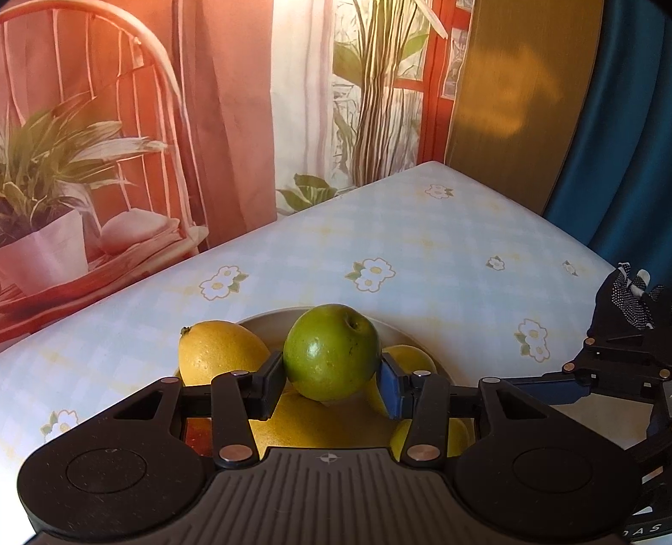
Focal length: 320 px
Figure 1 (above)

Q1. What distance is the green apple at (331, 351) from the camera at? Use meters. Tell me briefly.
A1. 0.133 m, roughly.

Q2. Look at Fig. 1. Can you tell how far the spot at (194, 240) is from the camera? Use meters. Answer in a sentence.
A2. Its depth is about 0.394 m.

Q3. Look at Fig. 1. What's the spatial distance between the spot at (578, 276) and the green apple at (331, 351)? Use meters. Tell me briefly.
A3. Estimated: 0.347 m.

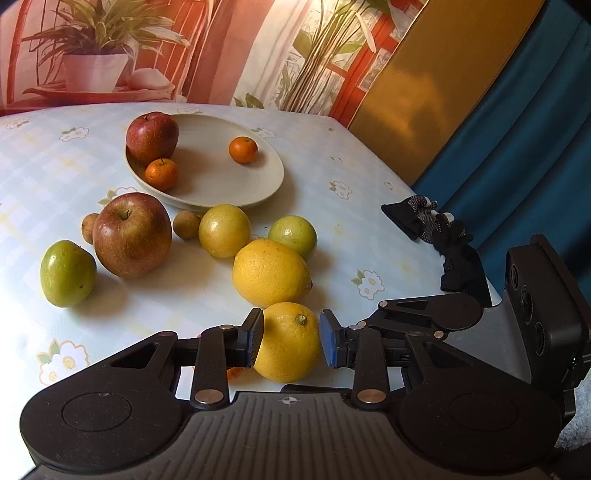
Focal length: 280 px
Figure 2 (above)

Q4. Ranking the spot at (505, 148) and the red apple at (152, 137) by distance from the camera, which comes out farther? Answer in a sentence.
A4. That's the spot at (505, 148).

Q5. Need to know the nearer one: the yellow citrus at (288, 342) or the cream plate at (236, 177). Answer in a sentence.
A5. The yellow citrus is closer to the camera.

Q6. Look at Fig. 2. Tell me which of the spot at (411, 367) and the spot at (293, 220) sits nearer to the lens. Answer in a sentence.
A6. The spot at (411, 367) is nearer the lens.

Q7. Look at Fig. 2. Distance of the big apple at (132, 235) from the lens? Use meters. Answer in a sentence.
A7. It's 0.163 m away.

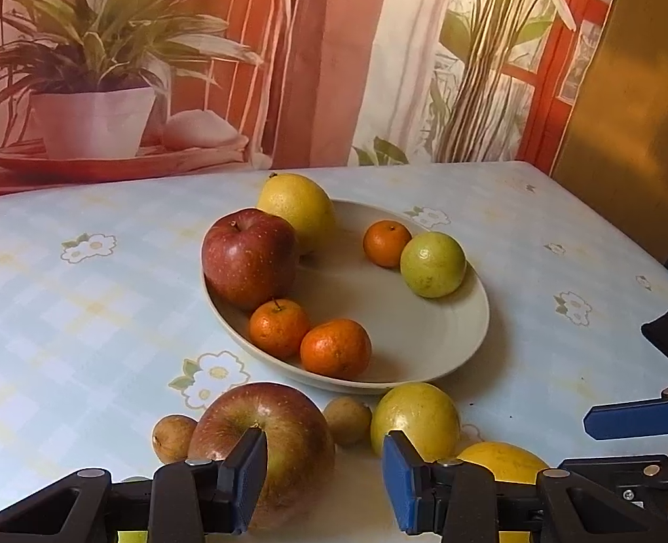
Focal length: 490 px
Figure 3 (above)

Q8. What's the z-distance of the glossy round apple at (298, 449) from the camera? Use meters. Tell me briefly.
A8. Somewhere near 0.181 m.

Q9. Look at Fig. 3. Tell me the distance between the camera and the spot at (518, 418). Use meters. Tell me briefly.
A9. Around 0.284 m.

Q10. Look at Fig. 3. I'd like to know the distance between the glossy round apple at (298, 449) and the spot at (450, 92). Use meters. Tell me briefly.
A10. Somewhere around 0.587 m.

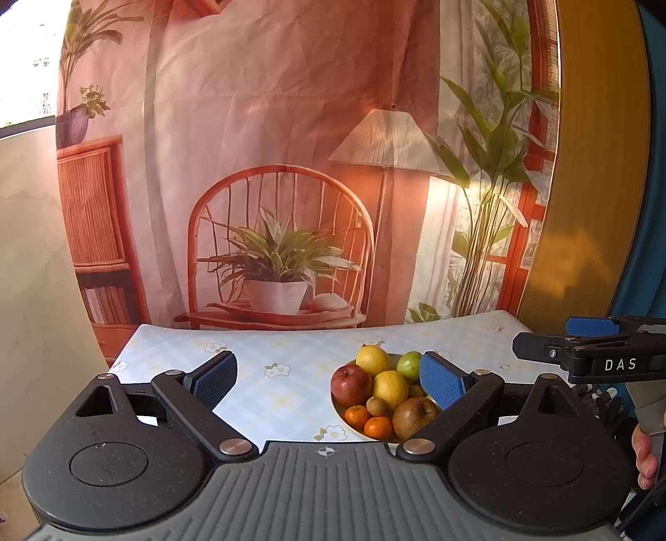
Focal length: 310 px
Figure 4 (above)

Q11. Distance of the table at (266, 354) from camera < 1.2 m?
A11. Yes.

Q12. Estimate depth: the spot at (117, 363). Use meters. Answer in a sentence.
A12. That's 0.482 m.

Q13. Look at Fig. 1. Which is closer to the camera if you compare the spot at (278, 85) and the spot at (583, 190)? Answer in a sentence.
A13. The closer one is the spot at (278, 85).

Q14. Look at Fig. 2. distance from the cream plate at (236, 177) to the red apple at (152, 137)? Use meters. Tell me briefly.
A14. 0.117 m

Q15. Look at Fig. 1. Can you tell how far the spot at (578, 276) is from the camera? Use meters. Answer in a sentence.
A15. The spot at (578, 276) sits about 0.308 m away.

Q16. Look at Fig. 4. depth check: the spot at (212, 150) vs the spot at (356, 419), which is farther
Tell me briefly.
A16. the spot at (212, 150)

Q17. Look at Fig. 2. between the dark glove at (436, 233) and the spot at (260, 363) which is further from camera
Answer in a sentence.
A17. The dark glove at (436, 233) is the farther one.

